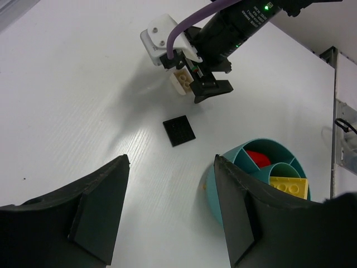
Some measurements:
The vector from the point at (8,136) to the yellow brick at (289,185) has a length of 39.3 centimeters.
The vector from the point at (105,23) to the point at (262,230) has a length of 45.4 centimeters.
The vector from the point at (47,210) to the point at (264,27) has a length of 68.4 centimeters.
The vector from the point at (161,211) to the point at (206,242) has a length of 9.0 centimeters.
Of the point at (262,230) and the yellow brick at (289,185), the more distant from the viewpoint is the yellow brick at (289,185).
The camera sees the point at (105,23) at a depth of 41.2 centimeters.
